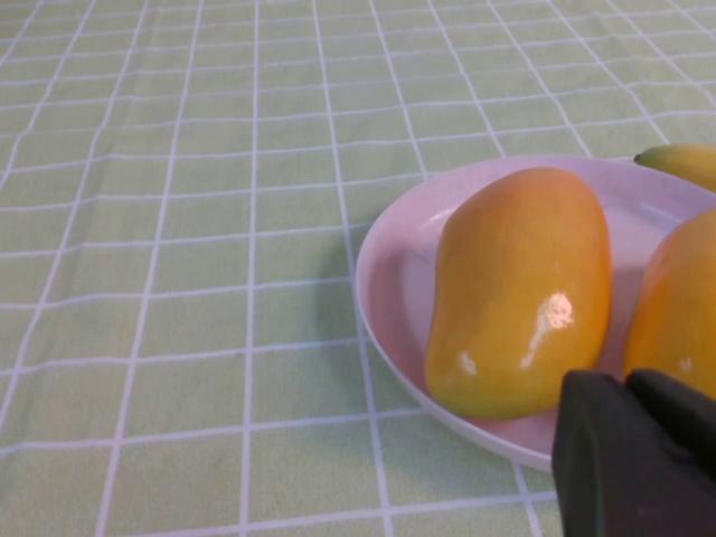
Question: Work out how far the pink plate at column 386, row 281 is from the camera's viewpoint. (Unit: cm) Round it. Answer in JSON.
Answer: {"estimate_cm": 31}

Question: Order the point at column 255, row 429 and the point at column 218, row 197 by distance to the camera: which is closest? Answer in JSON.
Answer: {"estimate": "point at column 255, row 429"}

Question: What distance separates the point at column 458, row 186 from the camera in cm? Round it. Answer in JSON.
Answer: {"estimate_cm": 35}

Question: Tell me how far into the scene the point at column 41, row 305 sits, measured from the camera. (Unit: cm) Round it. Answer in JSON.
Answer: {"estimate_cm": 32}

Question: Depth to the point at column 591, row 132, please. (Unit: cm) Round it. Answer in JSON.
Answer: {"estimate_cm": 41}

